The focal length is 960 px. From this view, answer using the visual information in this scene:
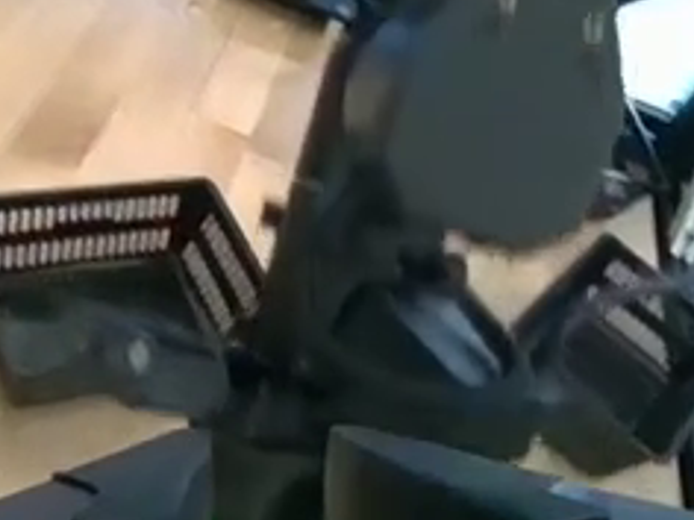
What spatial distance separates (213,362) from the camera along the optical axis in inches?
12.52

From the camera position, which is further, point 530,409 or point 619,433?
point 619,433

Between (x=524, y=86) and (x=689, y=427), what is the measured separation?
409 millimetres

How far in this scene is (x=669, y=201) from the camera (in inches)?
35.31

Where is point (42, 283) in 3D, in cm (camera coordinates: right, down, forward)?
(-17.0, 1.3, 51.2)

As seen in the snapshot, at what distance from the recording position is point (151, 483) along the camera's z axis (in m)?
0.082

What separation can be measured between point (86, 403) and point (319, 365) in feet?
0.706

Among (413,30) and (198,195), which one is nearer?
(413,30)

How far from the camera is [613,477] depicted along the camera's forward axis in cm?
59.5

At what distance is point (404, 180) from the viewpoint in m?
0.245

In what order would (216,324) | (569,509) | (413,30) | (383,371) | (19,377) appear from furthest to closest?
(216,324) → (19,377) → (383,371) → (413,30) → (569,509)

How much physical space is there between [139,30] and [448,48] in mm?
503

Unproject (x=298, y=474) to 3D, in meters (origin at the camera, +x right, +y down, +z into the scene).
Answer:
(-0.017, 0.073, 0.323)

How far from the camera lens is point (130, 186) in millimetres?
516

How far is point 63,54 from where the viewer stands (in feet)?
2.126

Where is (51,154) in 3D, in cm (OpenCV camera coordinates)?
(-18.6, -6.7, 58.0)

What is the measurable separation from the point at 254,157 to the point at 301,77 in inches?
4.37

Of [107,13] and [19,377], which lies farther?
[107,13]

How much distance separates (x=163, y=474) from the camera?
85 millimetres

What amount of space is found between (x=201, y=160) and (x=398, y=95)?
16.02 inches

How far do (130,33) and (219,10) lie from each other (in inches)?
3.63

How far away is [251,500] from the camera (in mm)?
331

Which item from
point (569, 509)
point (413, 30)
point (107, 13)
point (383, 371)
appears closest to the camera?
point (569, 509)
